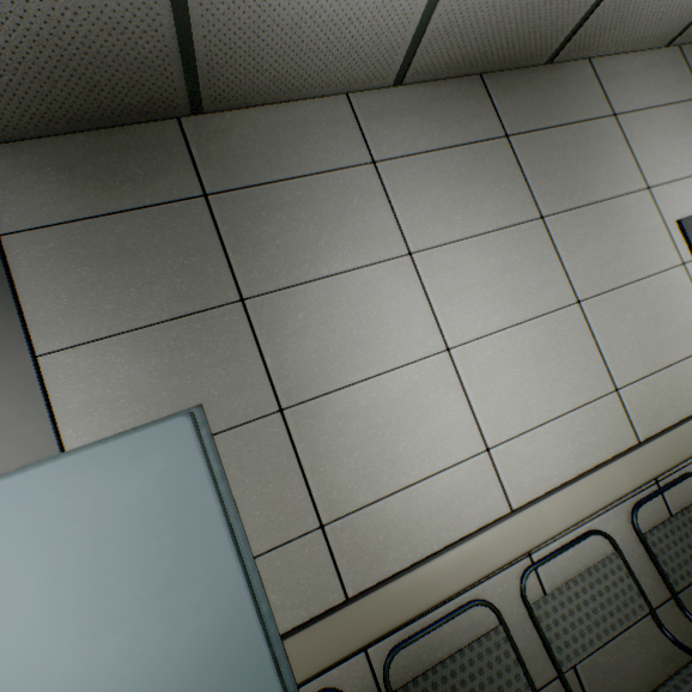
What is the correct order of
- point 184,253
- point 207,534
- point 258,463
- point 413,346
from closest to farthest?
point 207,534 → point 258,463 → point 184,253 → point 413,346

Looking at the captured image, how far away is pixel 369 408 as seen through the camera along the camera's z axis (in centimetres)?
164

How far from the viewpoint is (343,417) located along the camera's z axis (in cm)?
160

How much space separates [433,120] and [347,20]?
2.20 feet

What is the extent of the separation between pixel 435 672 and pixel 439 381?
113 centimetres

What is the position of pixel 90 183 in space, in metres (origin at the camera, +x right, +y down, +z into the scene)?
(-1.03, -0.65, 1.55)

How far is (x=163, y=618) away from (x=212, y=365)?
2.78ft

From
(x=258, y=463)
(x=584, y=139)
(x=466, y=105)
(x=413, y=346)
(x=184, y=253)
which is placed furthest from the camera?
(x=584, y=139)

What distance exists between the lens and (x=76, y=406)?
137cm

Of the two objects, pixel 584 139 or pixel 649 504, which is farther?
pixel 584 139

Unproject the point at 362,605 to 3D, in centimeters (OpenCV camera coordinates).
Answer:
(6, 99, 143)

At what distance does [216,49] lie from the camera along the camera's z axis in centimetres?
146

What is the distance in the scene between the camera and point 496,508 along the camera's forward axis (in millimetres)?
1687

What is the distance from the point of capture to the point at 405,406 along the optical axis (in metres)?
1.68

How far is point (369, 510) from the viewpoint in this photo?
1552mm

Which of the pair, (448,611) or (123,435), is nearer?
(123,435)

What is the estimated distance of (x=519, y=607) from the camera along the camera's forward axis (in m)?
1.62

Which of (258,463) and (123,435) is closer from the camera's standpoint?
(123,435)

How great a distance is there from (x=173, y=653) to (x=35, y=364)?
1070 millimetres

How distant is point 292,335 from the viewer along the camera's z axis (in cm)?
162

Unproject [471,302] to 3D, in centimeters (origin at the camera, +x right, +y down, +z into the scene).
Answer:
(60, -21, 187)

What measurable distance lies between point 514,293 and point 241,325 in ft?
4.38

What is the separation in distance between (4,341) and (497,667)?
2.20m
